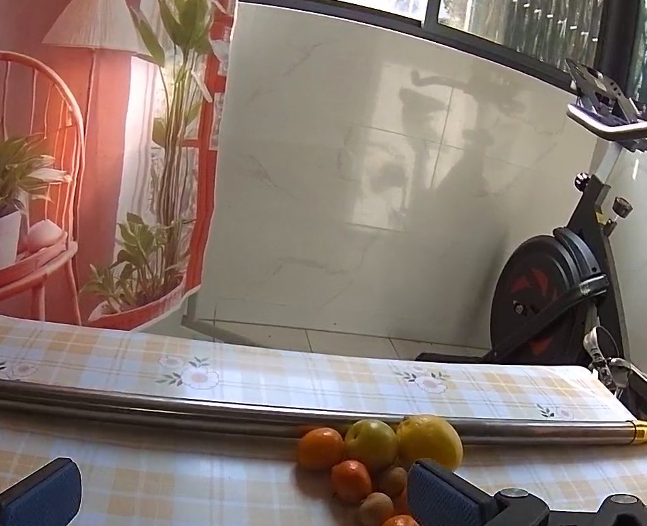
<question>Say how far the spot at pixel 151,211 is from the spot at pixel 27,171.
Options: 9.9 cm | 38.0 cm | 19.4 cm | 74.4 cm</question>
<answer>38.0 cm</answer>
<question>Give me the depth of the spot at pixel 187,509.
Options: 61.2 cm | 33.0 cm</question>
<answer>33.0 cm</answer>
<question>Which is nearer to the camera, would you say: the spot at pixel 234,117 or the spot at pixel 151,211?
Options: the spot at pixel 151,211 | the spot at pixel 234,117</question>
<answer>the spot at pixel 151,211</answer>
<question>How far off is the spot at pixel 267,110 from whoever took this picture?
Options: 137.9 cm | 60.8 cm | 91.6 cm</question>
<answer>137.9 cm</answer>
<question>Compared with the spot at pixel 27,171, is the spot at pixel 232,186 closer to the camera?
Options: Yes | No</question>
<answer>No</answer>
